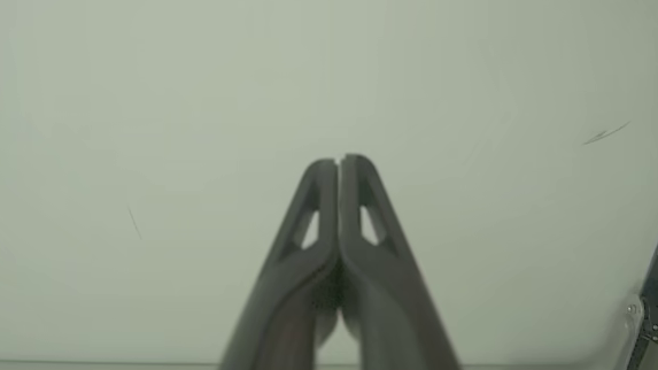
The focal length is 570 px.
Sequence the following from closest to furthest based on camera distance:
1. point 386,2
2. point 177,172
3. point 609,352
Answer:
point 386,2 → point 177,172 → point 609,352

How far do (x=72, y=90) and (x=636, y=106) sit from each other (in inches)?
29.52

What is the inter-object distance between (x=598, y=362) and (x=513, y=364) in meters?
0.15

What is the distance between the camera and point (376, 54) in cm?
72.4

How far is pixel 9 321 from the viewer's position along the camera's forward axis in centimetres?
97.3

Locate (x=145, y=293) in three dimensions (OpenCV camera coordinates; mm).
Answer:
(-308, 182, 935)

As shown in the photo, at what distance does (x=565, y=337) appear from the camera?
0.97 metres

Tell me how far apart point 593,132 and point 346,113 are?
336 mm

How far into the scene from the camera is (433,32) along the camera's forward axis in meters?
0.71

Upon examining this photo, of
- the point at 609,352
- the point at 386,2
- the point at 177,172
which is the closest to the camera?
the point at 386,2

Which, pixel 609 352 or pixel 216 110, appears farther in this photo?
pixel 609 352

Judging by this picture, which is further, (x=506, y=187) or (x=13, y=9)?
(x=506, y=187)

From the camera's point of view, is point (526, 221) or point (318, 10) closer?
point (318, 10)

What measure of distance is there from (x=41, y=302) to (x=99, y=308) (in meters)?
0.10

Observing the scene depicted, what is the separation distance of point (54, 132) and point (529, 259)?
28.78 inches

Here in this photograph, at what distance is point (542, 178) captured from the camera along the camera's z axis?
81.6 cm

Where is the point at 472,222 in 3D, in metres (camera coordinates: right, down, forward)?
(0.215, 0.056, 0.854)

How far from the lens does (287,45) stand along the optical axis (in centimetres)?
71.8

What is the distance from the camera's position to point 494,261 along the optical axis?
89.1 cm

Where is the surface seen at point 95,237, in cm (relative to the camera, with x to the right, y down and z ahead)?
(-36.7, 8.2, 87.7)

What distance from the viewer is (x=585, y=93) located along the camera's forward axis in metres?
0.75

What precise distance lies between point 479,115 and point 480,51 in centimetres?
8.7

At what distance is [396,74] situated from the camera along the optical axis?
2.417 ft
